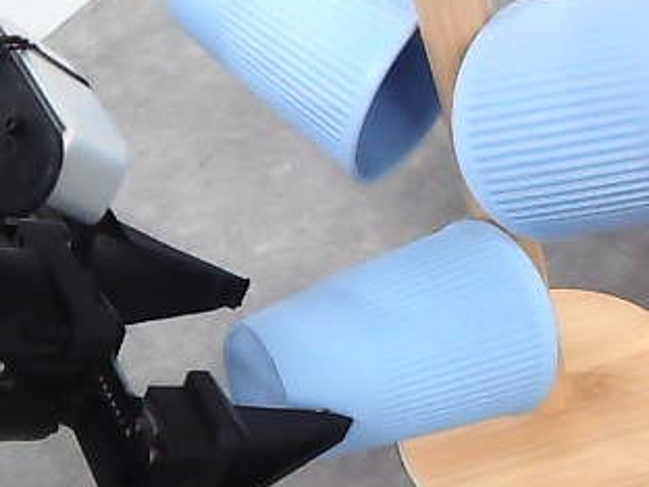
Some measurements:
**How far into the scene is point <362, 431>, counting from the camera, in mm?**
330 mm

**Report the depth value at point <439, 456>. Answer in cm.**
46 cm

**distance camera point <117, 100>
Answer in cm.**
85 cm

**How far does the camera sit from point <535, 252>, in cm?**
39 cm

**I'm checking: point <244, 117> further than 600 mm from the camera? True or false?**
true

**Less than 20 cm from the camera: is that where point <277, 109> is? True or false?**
false

